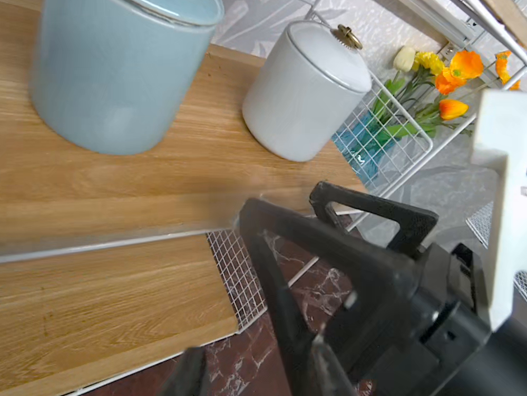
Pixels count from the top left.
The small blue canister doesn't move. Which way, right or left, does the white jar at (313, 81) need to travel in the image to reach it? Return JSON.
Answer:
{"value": "left"}
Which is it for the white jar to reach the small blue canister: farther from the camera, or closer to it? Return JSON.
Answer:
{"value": "closer"}
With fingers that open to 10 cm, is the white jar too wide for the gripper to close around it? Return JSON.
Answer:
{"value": false}
